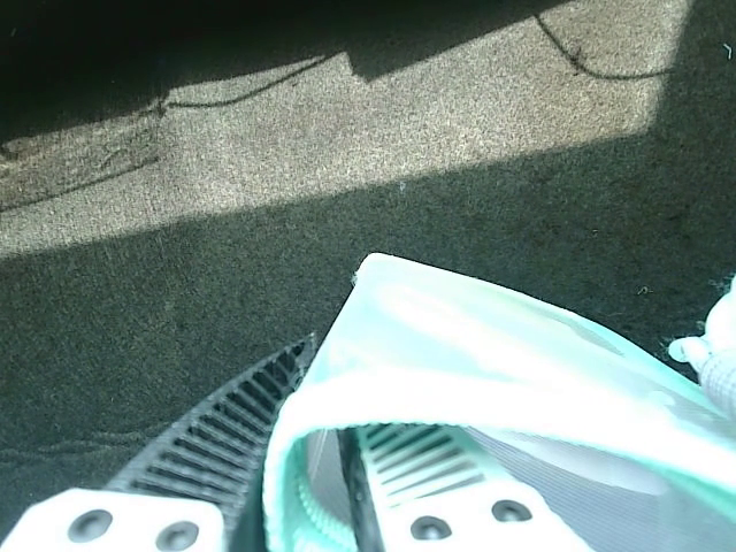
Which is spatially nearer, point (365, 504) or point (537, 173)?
point (365, 504)

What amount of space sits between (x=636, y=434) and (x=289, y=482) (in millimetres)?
59

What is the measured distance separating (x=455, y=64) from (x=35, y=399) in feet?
0.98

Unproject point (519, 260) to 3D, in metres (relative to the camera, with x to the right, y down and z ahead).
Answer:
(0.079, -0.005, 0.258)

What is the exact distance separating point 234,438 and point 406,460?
3.1 centimetres

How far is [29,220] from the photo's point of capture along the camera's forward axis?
30.3cm

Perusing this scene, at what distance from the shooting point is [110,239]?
292mm

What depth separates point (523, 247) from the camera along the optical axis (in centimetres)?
25.7

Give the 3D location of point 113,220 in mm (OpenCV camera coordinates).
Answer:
(-138, -28, 292)

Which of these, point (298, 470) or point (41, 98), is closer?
point (298, 470)

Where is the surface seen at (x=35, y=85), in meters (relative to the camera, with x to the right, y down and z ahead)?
(-0.189, -0.107, 0.303)

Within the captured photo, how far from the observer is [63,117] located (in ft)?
0.98

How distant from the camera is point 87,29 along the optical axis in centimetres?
29.2

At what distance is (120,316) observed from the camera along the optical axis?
29.1cm

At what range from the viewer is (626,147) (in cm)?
24.9

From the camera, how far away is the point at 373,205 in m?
0.27

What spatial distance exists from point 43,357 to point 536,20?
323 millimetres

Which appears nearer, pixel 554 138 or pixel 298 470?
pixel 298 470

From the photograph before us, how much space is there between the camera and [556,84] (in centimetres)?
25.3

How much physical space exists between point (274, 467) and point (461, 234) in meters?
0.19
